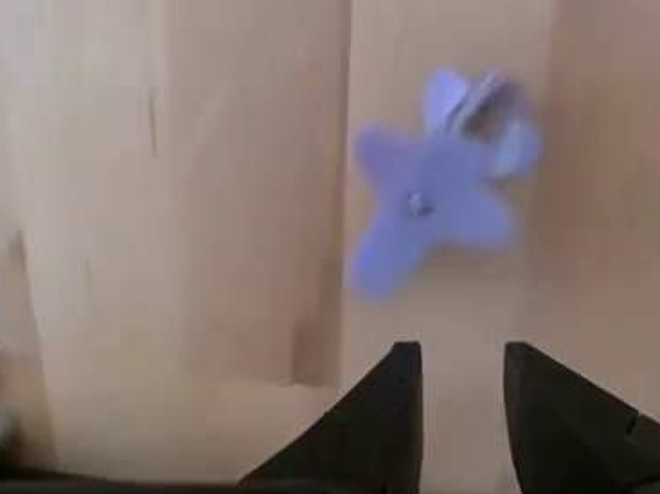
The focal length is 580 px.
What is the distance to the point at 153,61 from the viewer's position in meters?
0.16

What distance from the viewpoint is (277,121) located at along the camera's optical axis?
0.15 metres

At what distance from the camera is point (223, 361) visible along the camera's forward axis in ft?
0.58

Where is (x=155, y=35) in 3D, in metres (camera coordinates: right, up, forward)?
(-0.043, 0.053, 0.155)

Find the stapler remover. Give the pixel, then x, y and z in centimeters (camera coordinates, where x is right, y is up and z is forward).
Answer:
(443, 185), at (2.9, 1.5, 14.5)

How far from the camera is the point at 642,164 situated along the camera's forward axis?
13.1 centimetres

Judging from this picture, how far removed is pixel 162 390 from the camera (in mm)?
185

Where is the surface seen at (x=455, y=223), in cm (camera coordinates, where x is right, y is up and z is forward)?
(3.2, 0.6, 14.7)

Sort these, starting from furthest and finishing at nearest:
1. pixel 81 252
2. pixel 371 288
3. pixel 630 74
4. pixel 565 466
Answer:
pixel 81 252, pixel 371 288, pixel 630 74, pixel 565 466

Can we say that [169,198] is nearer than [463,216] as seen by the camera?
No

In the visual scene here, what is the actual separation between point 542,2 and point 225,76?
0.08 metres

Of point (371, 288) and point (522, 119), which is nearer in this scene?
point (522, 119)

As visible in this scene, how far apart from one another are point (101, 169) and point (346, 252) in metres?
0.07

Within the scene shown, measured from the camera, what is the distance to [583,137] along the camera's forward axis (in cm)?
13.3

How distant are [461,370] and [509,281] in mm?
29

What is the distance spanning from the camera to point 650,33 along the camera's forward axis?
0.12 metres

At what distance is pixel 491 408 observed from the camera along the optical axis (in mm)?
158

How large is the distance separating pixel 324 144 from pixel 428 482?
0.338 ft
